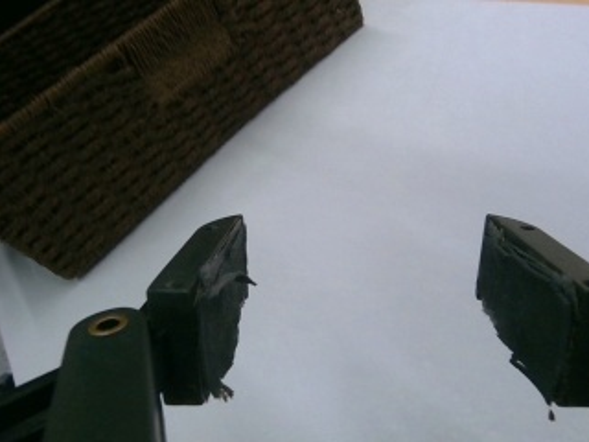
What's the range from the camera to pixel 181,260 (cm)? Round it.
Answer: That's 8 centimeters.
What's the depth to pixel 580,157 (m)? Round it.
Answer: That's 0.23 meters.
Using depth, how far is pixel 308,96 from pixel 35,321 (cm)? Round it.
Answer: Roughly 30 centimeters.
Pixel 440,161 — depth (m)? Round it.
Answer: It's 0.27 meters away.
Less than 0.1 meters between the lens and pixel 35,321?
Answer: Nope
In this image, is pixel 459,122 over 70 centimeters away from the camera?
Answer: Nope
